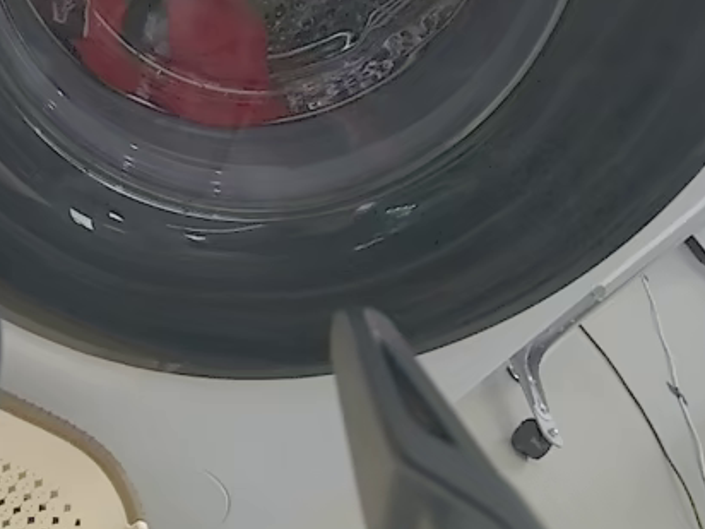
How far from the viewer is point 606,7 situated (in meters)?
0.404

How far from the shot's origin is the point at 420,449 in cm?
8.1

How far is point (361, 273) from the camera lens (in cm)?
45.2

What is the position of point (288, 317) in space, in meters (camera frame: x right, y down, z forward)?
(-0.035, 0.031, 0.456)

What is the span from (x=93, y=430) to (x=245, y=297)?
0.178m

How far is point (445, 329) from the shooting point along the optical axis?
1.530 ft

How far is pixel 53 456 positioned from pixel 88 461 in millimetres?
23

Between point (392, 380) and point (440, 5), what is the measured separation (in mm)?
394

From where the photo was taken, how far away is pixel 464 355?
541 millimetres

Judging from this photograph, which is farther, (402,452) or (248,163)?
(248,163)

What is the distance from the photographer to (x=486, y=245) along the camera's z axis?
17.67 inches

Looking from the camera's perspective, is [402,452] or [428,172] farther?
[428,172]

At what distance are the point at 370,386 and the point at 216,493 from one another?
0.546 metres

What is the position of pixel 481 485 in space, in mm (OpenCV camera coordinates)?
(11, 20, 77)

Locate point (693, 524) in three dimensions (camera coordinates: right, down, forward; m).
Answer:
(0.583, 0.457, 1.586)

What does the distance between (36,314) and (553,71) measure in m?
0.289

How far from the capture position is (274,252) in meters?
0.446

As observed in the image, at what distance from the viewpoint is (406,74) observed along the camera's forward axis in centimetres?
47.4

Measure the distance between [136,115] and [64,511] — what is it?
0.265 metres

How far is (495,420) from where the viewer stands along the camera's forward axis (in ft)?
4.296

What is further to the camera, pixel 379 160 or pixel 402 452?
pixel 379 160
